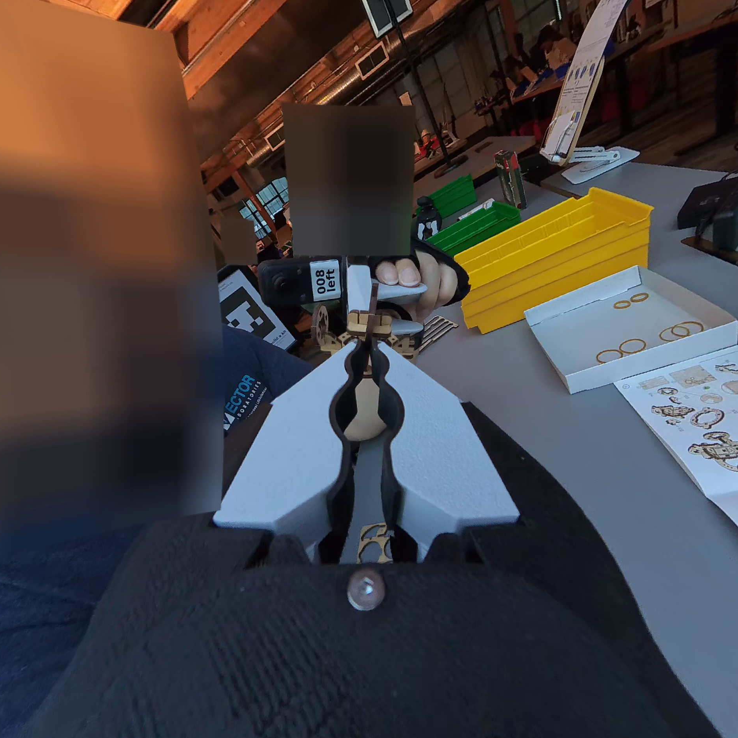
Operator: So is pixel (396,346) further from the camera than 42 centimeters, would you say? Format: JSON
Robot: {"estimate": false}
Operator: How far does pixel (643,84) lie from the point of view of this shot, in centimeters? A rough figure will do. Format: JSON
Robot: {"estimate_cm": 346}
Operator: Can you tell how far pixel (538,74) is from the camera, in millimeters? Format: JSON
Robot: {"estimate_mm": 4203}
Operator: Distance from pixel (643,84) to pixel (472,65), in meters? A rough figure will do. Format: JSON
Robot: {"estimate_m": 2.63}
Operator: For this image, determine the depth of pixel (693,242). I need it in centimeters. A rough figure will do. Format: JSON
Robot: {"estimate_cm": 49}
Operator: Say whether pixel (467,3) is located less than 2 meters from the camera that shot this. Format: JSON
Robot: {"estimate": false}
